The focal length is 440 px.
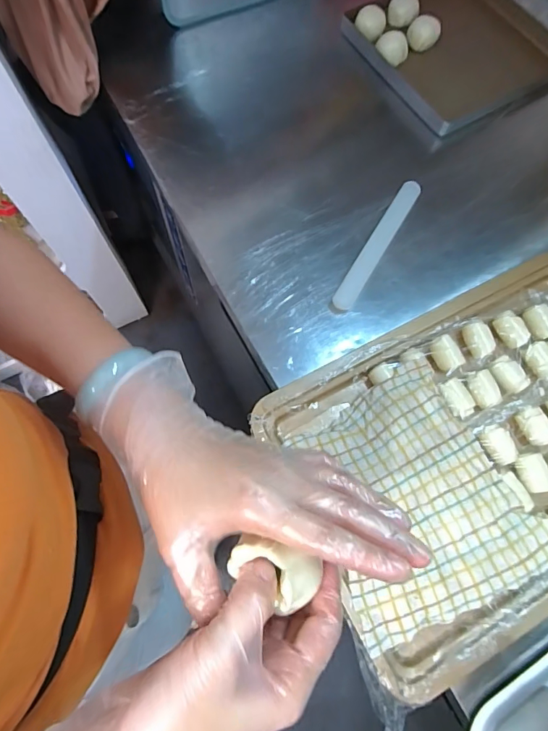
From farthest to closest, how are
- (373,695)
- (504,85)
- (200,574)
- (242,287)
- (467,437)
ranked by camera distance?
1. (504,85)
2. (242,287)
3. (467,437)
4. (373,695)
5. (200,574)

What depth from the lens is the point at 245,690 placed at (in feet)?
0.644

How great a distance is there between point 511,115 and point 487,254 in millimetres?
287

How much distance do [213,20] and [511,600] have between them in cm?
95.6

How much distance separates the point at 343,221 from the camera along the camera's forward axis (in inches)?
24.45

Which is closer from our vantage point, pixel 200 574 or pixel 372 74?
pixel 200 574

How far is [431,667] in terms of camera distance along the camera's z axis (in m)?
0.446

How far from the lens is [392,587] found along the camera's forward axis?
18.12 inches

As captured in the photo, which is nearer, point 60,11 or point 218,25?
point 60,11

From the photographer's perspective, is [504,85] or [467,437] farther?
[504,85]

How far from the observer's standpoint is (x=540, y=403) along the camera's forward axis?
52.5 cm

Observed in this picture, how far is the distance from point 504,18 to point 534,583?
0.873 m

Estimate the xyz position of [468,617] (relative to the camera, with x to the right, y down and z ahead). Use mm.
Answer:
(203, 264, 473)

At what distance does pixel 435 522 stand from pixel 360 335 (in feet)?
0.770

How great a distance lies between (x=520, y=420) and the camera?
526 millimetres

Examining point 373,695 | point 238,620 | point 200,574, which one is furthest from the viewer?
point 373,695

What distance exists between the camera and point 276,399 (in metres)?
0.516

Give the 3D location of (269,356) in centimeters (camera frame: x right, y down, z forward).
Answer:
(-0.6, -1.2, 55.8)

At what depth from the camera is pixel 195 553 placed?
0.740ft

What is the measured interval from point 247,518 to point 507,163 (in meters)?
0.709

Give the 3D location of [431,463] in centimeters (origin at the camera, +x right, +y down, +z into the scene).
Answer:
(17.4, 10.8, 49.2)

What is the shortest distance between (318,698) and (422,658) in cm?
101.5

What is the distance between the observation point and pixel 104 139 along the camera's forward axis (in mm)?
991
